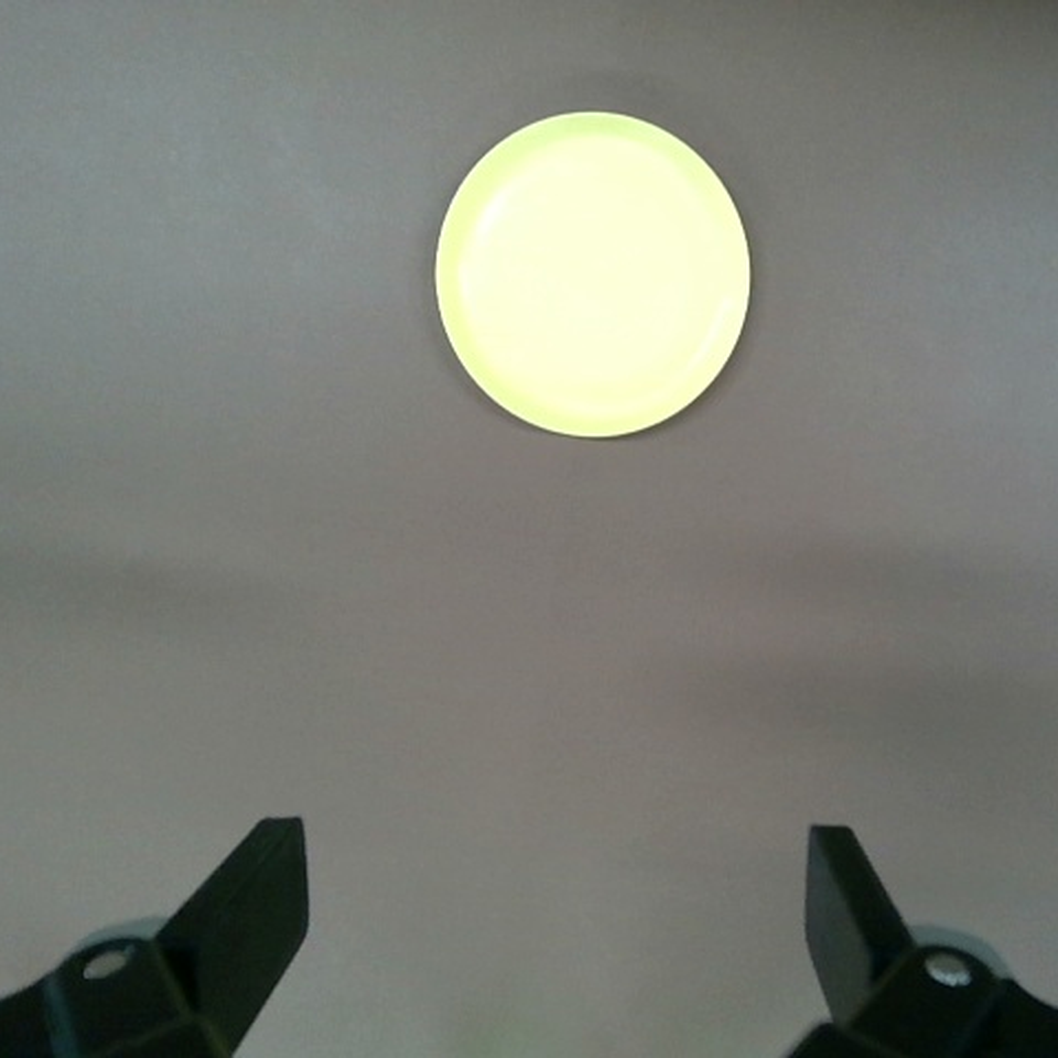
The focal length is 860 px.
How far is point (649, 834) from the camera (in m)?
0.599
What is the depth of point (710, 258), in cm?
50.9
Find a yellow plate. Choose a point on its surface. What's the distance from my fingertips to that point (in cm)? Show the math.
Where the fingertips would meet: pixel (566, 843), depth ≈ 16.4 cm
Yellow plate: pixel (591, 274), depth ≈ 51.4 cm
Ahead = object depth - fingertip depth = 51.4 - 16.4 = 35.0 cm
Right of the fingertips ≈ -0.8 cm
Down from the fingertips ≈ -21.5 cm
Total distance = √(ahead² + right² + down²) = √(35.0² + (-0.8)² + (-21.5)²) = 41.1 cm
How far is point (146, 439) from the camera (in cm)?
54.0
